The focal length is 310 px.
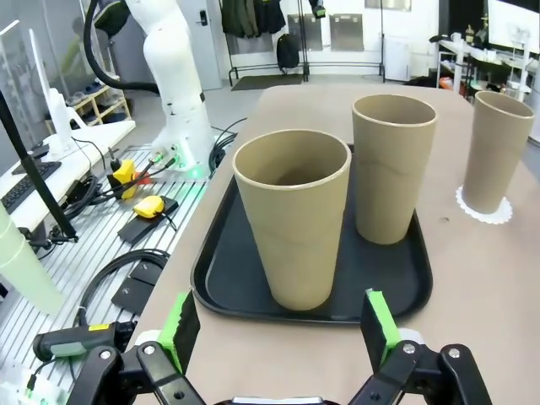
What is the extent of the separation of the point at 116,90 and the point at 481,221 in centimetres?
363.7

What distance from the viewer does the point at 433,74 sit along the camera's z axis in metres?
2.886

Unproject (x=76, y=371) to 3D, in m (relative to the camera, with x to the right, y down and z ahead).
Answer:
(-0.323, 0.266, 0.386)

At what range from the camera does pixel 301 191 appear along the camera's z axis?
0.185 m

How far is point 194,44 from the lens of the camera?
3.360 metres

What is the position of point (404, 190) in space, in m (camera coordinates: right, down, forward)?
(0.133, -0.021, 0.284)

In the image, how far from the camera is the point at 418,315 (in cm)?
26.9

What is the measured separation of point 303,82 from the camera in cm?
349.8

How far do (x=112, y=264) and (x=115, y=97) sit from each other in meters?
3.086

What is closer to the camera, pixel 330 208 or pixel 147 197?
pixel 330 208

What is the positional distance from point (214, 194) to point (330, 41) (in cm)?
367.5

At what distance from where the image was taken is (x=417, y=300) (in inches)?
10.91

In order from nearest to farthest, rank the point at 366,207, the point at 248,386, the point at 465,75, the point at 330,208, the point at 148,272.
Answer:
the point at 330,208
the point at 248,386
the point at 366,207
the point at 148,272
the point at 465,75

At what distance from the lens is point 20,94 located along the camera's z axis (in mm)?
1925

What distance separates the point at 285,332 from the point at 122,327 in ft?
0.939

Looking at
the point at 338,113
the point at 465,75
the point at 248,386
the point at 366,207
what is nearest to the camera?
the point at 248,386

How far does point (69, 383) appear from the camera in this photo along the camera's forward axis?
1.203 feet

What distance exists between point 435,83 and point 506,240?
330.3 centimetres

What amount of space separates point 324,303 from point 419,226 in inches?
5.98

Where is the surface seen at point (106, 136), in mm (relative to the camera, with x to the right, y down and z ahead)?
(-589, -270, 971)

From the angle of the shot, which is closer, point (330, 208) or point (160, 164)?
point (330, 208)

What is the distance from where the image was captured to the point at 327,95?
2.488 feet

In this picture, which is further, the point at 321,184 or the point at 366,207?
the point at 366,207
